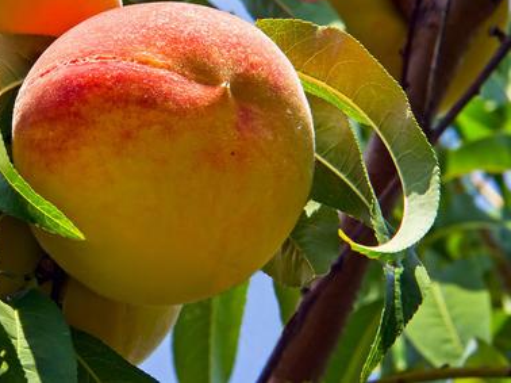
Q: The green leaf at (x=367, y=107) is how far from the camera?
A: about 49.4 centimeters
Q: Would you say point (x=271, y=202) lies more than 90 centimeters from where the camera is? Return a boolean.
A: false
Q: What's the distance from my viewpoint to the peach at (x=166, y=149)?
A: about 44.6 centimeters
